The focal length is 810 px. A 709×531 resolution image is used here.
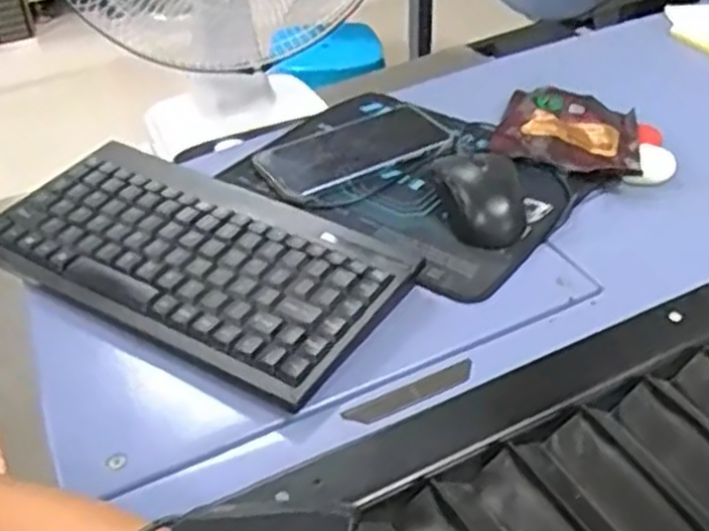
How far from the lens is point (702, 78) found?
2.518 ft

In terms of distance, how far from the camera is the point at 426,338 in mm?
512

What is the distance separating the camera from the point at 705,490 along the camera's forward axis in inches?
17.29

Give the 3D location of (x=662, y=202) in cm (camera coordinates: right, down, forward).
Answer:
(24.5, -5.0, 63.2)

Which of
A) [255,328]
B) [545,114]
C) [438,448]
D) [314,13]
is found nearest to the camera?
[438,448]

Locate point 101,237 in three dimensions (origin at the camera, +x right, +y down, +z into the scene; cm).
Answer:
(-17.6, -1.9, 56.7)

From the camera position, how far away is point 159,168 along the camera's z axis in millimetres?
627

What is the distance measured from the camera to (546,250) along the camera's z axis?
0.57m

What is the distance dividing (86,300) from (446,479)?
26.3cm

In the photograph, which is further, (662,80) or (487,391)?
(662,80)

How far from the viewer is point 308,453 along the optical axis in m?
0.44

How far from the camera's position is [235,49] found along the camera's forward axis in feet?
3.71

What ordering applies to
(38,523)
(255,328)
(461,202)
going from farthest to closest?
(461,202), (255,328), (38,523)

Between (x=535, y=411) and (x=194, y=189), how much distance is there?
0.971 ft

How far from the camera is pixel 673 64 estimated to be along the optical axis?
0.79 metres

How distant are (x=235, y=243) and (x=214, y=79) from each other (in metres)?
0.67

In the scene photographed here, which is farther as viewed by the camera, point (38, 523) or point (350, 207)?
point (350, 207)

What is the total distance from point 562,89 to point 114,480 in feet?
1.80

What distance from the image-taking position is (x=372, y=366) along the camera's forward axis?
48.9 cm

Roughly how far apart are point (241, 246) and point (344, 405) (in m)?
0.14

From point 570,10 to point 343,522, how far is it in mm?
1515

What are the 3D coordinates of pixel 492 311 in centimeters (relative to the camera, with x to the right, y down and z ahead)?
(9.2, 3.0, 53.2)

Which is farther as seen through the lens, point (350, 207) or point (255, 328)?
point (350, 207)
